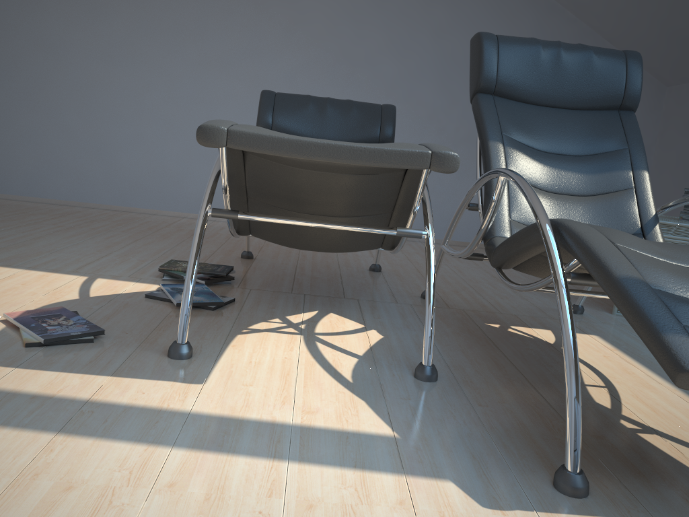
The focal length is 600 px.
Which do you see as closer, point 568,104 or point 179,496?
point 179,496

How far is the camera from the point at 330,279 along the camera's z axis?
3.19 metres

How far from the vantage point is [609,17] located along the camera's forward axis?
178 inches

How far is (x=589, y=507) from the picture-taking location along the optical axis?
1.22 m

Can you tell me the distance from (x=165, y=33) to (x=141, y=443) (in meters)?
4.19

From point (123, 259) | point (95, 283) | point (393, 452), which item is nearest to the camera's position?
point (393, 452)

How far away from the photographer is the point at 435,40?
4.82 meters

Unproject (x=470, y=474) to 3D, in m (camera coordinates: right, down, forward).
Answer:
(0.28, 0.47, 1.31)

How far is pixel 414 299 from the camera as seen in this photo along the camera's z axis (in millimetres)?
2930

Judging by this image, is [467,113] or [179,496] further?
[467,113]

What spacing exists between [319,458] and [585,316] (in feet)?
6.89

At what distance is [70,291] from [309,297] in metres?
1.00

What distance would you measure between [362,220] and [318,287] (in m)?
0.76

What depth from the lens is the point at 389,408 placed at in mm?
1607

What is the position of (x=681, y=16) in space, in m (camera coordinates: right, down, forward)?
(2.22, -1.59, 3.92)

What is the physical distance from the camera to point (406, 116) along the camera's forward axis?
4.92 metres

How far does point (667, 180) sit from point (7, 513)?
5.08 metres

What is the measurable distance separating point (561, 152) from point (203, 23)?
334cm

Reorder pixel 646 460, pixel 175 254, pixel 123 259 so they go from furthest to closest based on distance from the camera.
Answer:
1. pixel 175 254
2. pixel 123 259
3. pixel 646 460

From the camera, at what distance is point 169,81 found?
479cm

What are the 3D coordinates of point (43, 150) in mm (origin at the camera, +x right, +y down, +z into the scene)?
(-2446, -877, 4847)

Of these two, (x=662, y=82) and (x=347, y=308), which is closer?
(x=347, y=308)

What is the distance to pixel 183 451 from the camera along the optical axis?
1269 millimetres
